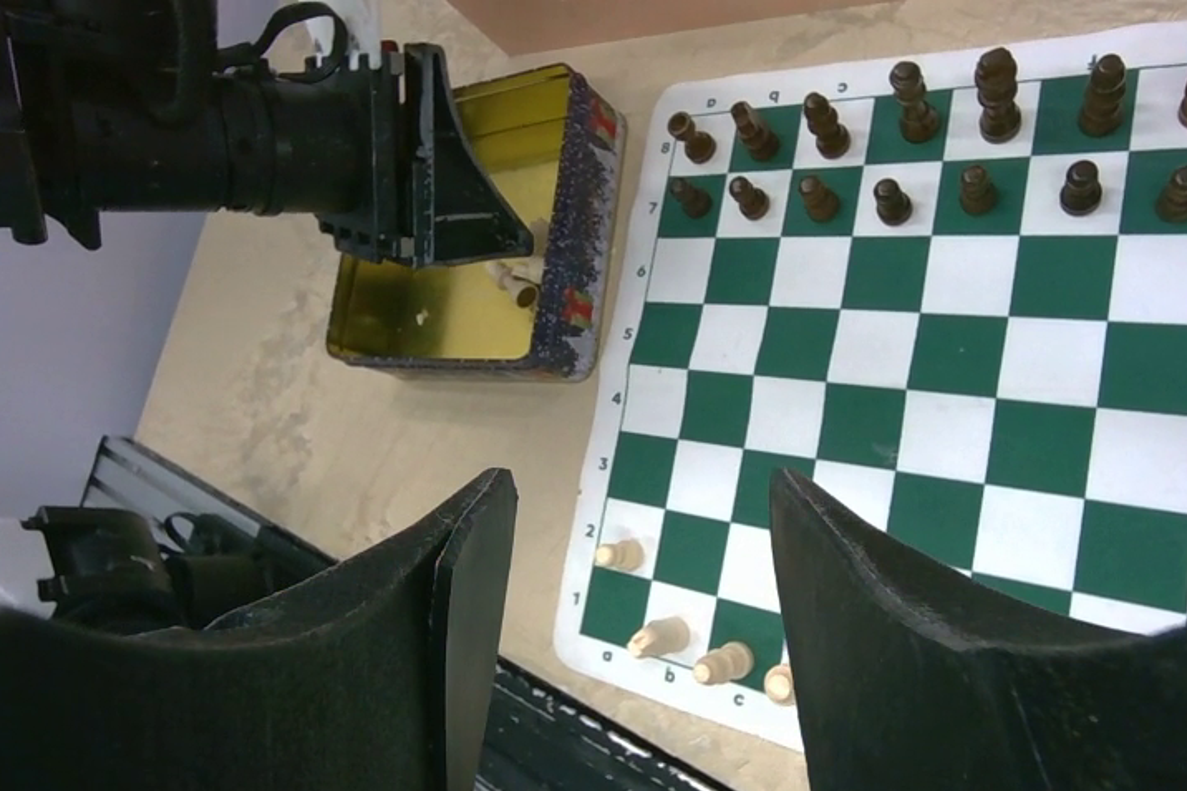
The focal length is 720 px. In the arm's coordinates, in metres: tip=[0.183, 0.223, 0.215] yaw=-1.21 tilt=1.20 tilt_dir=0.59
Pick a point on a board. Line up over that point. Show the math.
Board: pixel (1041, 380)
Going straight down, the gripper lands at: (874, 539)
Gap right in the image ≈ 0.073 m
Gap up in the image ≈ 0.062 m
Image right, in the arm's axes = (cos(yaw), sin(yaw)) = (cos(-1.21), sin(-1.21)) = (0.353, -0.936)
Image up, in the arm's axes = (-sin(yaw), cos(yaw)) = (0.936, 0.353)
Move = gap right × image right + gap up × image up = 0.073 × (0.353, -0.936) + 0.062 × (0.936, 0.353) = (0.084, -0.046) m
Target = tip + move = (0.183, 0.223) + (0.084, -0.046) = (0.267, 0.177) m
Distance to move = √(0.084² + (-0.046)²) = 0.096 m
Lined up to begin with (within 0.02 m)? 0.096 ≥ 0.02, so no
